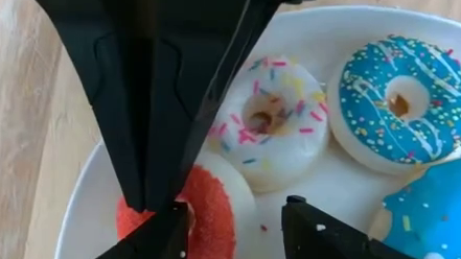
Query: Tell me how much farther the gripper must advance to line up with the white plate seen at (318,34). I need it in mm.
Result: Roughly 31 millimeters
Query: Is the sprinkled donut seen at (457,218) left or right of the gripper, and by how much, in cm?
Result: 5.7 centimeters right
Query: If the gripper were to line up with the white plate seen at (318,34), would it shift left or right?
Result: Right
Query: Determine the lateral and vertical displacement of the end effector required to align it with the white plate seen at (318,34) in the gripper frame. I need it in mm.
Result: 31 millimeters right, 52 millimeters up
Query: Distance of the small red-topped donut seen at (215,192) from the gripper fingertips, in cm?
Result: Roughly 1.3 centimeters
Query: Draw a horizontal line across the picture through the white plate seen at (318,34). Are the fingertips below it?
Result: Yes
